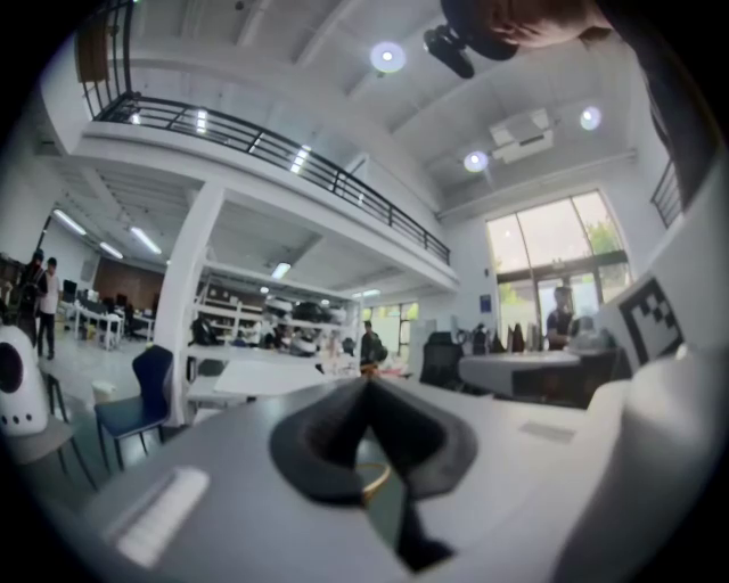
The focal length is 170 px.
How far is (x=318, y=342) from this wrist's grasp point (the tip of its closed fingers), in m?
2.109

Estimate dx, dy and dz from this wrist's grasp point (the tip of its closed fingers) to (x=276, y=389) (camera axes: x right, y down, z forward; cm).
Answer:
(-49.2, 48.0, 69.1)

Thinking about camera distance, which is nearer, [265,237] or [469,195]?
[265,237]

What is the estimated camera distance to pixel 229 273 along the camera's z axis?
162.7cm

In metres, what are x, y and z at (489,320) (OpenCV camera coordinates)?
(2.762, 0.630, 3.320)

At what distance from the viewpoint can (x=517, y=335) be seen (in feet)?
9.029

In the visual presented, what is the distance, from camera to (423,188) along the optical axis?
4081mm

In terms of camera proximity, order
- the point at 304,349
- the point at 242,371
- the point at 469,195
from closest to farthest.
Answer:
the point at 242,371 < the point at 304,349 < the point at 469,195

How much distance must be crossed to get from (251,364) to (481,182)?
6.144 m

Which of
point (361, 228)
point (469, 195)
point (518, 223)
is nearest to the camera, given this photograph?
point (361, 228)

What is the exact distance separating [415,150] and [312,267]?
3798 mm

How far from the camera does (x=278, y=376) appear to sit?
1011 millimetres

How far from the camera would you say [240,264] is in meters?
3.256

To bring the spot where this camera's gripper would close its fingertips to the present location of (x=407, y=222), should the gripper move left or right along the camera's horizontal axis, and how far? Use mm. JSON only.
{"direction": "right", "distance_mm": 904}

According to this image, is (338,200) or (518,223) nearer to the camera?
(338,200)

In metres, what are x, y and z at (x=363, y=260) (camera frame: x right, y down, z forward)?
(-0.023, -0.610, 3.210)

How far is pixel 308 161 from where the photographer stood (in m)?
2.084

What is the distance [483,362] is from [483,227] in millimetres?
5127

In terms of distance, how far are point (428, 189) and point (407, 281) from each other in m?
2.729

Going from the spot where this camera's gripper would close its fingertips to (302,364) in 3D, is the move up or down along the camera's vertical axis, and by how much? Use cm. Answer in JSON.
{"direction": "down", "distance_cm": 57.7}

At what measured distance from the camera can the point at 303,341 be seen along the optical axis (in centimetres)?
190.4

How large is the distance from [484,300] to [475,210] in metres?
2.489

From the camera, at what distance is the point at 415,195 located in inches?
157.81

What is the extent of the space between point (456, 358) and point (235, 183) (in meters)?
3.010

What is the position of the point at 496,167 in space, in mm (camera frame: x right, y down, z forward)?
(3397, -3238, 3225)

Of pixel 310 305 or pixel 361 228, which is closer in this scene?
pixel 310 305

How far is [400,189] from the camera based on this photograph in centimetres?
367.5
